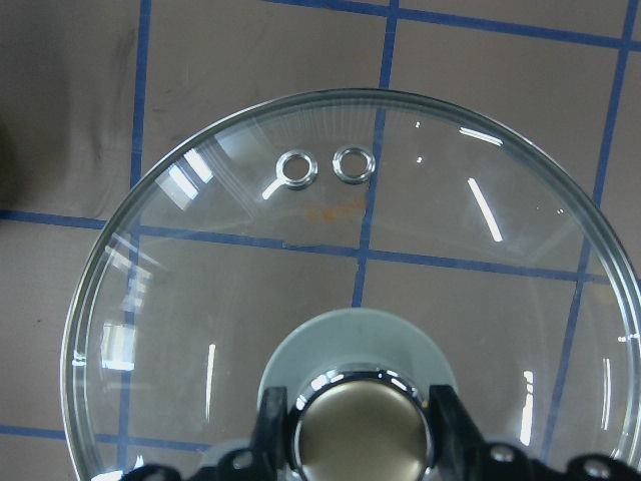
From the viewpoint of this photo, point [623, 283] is 7.6 inches away.
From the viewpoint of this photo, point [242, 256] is 17.0 inches away.
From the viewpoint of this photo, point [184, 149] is 7.6 inches away.
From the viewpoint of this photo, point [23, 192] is 18.1 inches away.
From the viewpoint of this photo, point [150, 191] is 7.7 inches away.
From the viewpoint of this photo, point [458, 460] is 4.8 inches away.
